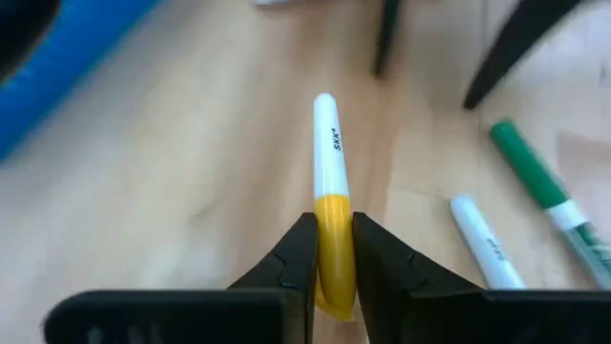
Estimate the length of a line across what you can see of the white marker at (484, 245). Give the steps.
Physical size ≈ 1.1 cm
Opposite edges: (473, 253), (495, 239)
Size in pixels = √((495 − 473)² + (253 − 239)²) = 26 px
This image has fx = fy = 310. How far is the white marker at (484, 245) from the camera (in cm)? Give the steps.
Distance = focal length × physical size ÷ size in pixels = 310 × 1.1 ÷ 26 = 13.1 cm
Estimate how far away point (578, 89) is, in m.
0.178
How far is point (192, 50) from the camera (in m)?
0.158
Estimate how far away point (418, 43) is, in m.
0.177
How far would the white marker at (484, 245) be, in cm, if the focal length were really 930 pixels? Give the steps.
Distance = focal length × physical size ÷ size in pixels = 930 × 1.1 ÷ 26 = 39.3 cm
